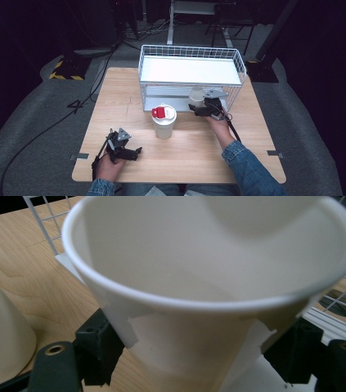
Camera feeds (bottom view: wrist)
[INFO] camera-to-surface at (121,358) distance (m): 0.165
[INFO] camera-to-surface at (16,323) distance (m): 0.144
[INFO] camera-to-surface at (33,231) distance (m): 0.311
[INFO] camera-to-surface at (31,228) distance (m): 0.318
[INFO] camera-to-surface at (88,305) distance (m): 0.205
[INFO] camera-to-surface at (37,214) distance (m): 0.211
